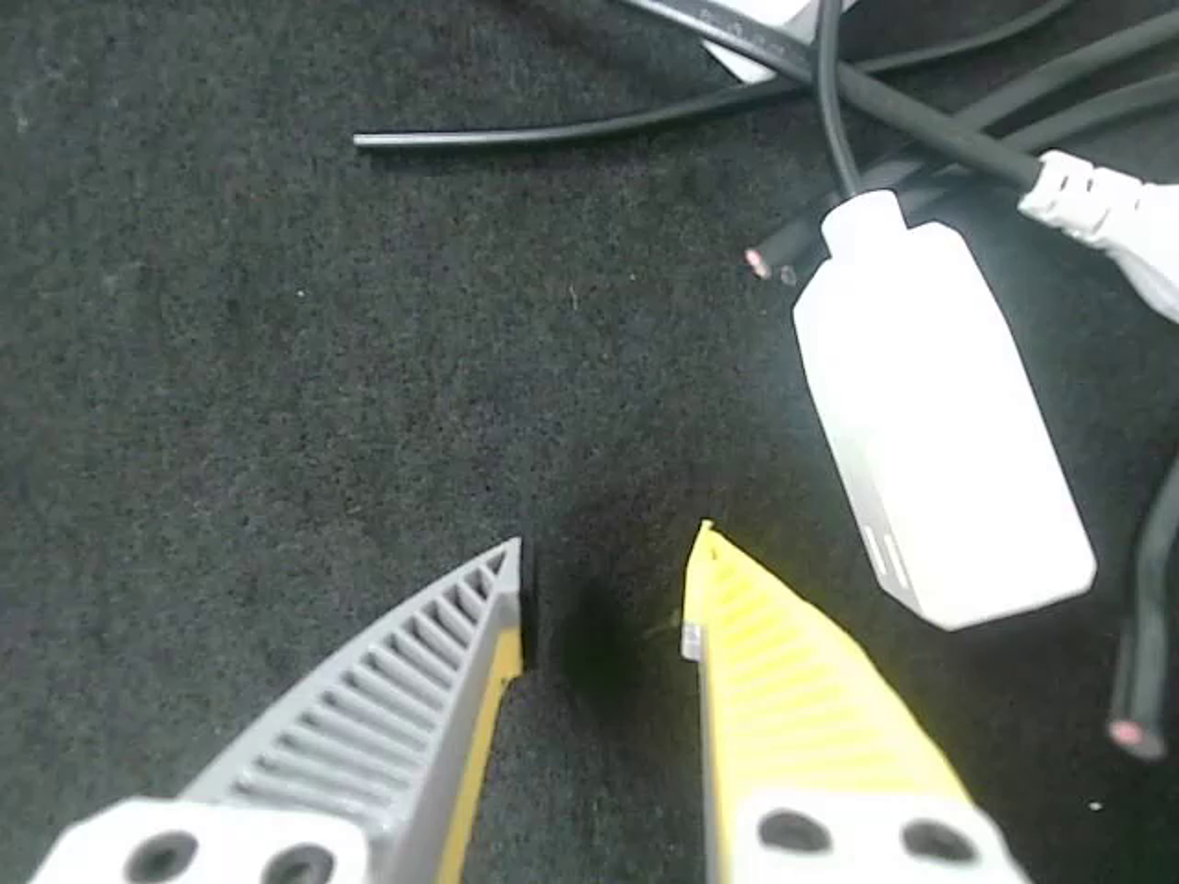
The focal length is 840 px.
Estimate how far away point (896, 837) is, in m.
0.071
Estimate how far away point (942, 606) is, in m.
0.103
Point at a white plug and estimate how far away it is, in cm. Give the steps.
Position in the image: (951, 474)
Opposite edges: (848, 200), (1003, 614)
Apparent size = √((1003 − 848)² + (614 − 200)²) = 442 px
Real size ≈ 5.8 cm
Depth = focal length × real size ÷ apparent size = 840 × 5.8 ÷ 442 = 11.0 cm
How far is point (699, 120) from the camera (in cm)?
13.7
